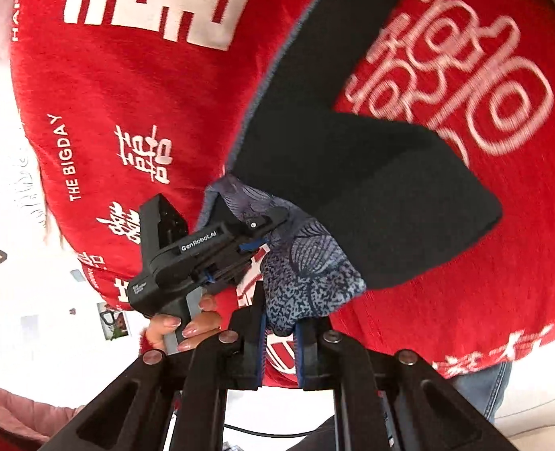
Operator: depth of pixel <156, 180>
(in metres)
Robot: Its depth is about 0.554 metres.
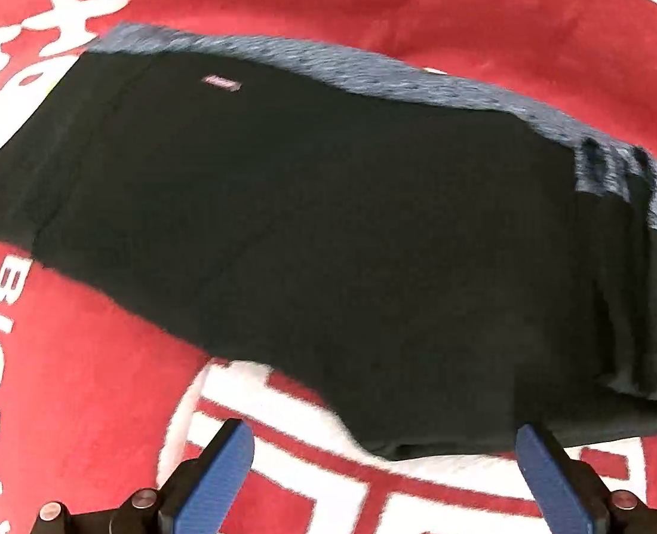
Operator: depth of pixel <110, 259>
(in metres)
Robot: Its depth is about 0.176 metres.
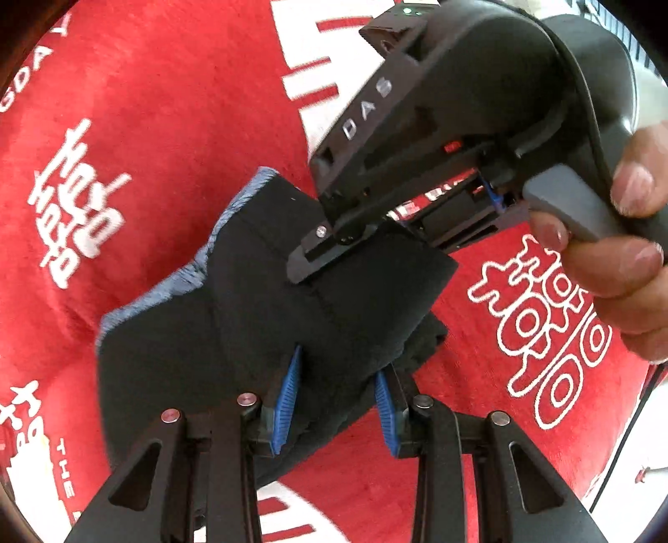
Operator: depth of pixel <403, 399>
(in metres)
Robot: Its depth is about 0.080 metres.
